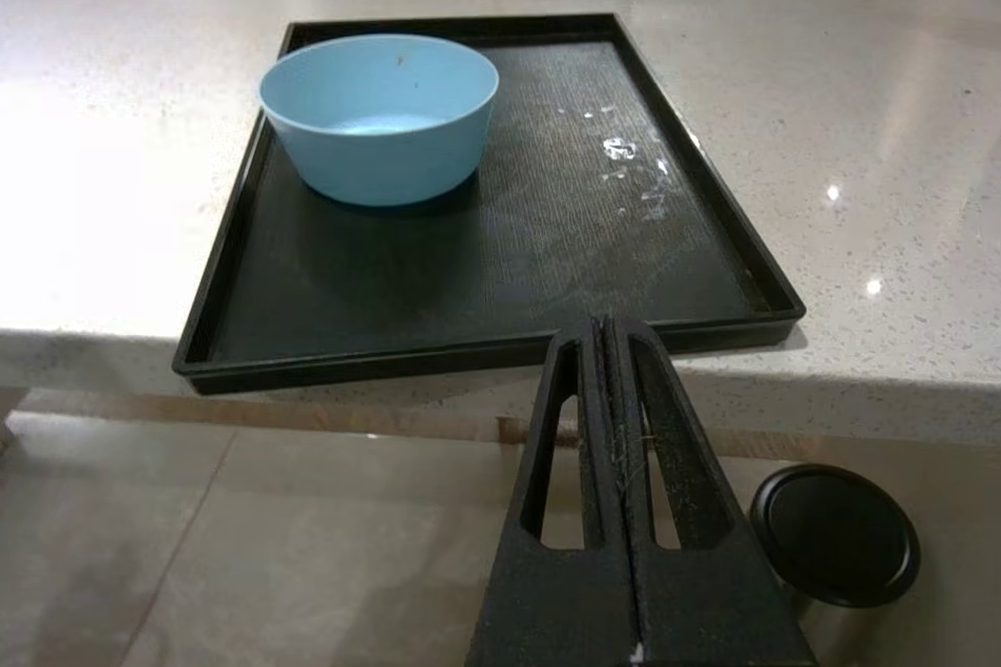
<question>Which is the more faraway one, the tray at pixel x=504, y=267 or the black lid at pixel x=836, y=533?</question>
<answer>It's the black lid.</answer>
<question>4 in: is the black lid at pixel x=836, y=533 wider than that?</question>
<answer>yes</answer>
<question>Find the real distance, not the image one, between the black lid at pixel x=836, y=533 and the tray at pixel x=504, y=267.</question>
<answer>27.6 in</answer>
